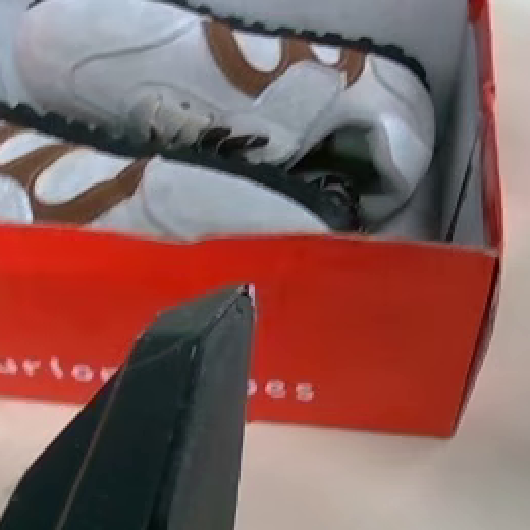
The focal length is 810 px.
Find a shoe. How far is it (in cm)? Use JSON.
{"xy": [113, 58], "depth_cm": 26.5}
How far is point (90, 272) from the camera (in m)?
0.194
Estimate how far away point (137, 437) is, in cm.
6.6
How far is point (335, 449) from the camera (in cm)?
24.1
